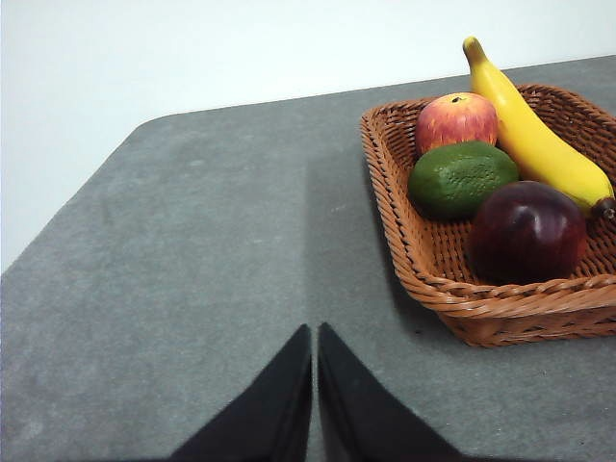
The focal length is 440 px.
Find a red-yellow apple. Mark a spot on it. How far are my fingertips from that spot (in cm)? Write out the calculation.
Where the fingertips would meet: pixel (318, 336), depth ≈ 12.3 cm
Red-yellow apple: pixel (456, 118), depth ≈ 35.8 cm
Forward = object depth − fingertip depth = 35.8 − 12.3 = 23.5 cm
Right of the fingertips ≈ 11.4 cm
Down from the fingertips ≈ -12.2 cm
Straight-line distance = √(forward² + right² + down²) = √(23.5² + 11.4² + (-12.2)²) = 28.8 cm
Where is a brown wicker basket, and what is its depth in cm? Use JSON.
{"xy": [452, 298], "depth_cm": 20.4}
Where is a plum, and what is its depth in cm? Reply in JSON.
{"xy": [526, 231], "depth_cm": 24.1}
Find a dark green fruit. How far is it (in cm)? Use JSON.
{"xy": [460, 178], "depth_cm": 31.3}
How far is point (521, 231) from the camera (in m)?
0.242
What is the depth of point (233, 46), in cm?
65.9
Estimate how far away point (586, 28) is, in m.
0.666
